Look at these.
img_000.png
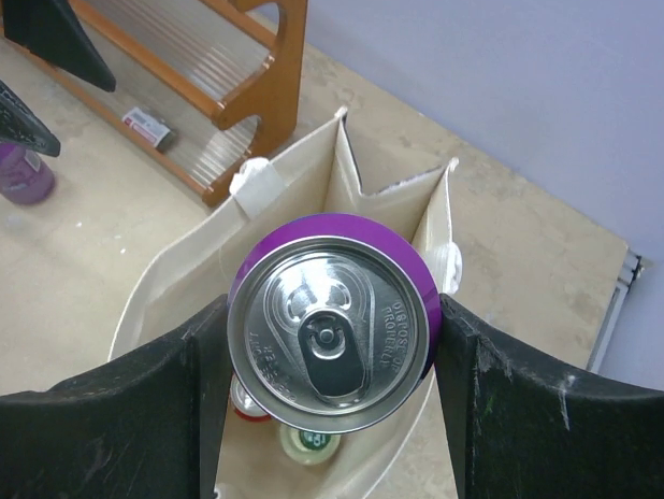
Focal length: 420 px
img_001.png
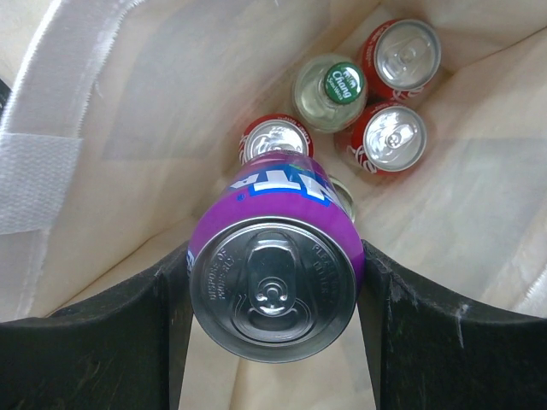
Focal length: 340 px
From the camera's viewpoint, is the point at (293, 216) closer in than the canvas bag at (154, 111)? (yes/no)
Yes.
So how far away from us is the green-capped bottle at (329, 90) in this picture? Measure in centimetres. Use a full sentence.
In this image, the depth of the green-capped bottle at (329, 90) is roughly 22.3 cm.
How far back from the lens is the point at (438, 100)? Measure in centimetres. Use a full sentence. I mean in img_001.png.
From the lens, the point at (438, 100) is about 34.6 cm away.
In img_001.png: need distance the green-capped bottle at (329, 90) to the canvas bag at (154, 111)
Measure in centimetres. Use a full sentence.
The vector from the green-capped bottle at (329, 90) to the canvas bag at (154, 111) has a length of 11.3 cm.
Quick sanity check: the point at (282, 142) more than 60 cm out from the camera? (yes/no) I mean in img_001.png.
No.
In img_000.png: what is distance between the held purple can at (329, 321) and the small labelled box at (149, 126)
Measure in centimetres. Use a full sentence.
The vector from the held purple can at (329, 321) to the small labelled box at (149, 126) has a length of 59.8 cm.
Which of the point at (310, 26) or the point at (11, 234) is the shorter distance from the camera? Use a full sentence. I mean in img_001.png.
From the camera's viewpoint, the closer of the point at (310, 26) and the point at (11, 234) is the point at (11, 234).
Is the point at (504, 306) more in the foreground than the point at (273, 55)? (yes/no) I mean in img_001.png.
Yes.
